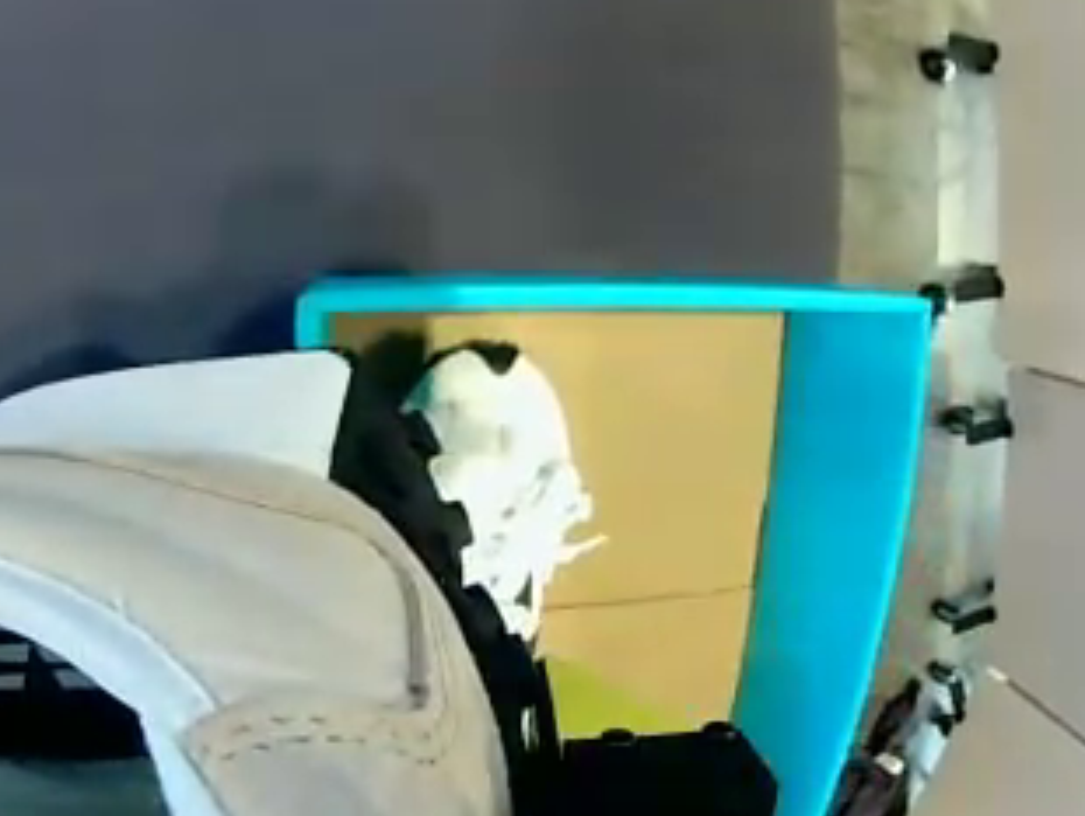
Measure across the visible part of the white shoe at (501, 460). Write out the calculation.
Actual size: about 12.7 cm
Endpoints: (465, 351), (545, 590)
Apparent size = sqrt((545 - 465)^2 + (590 - 351)^2) = 252 px
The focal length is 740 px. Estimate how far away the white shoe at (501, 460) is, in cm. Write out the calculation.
Depth = focal length * actual size / apparent size = 740 * 12.7 / 252 = 37.3 cm
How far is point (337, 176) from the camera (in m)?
0.398
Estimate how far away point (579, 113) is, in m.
0.412
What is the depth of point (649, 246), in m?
0.436
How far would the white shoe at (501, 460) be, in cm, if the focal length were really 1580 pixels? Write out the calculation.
Depth = focal length * actual size / apparent size = 1580 * 12.7 / 252 = 79.6 cm
